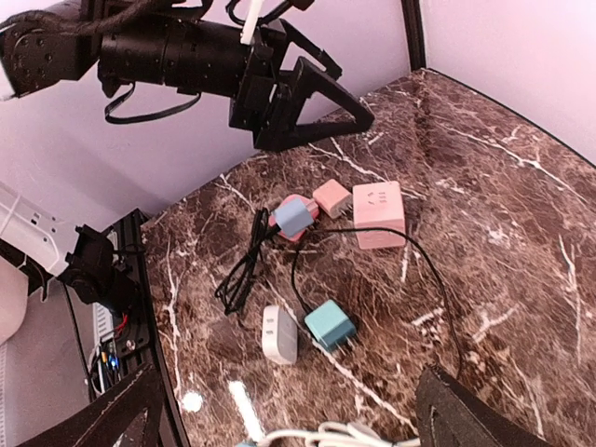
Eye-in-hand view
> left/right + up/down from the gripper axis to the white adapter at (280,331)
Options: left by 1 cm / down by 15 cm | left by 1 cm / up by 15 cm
left by 1 cm / down by 15 cm
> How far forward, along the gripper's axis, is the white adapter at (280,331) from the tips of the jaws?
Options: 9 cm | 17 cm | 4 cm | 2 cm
17 cm
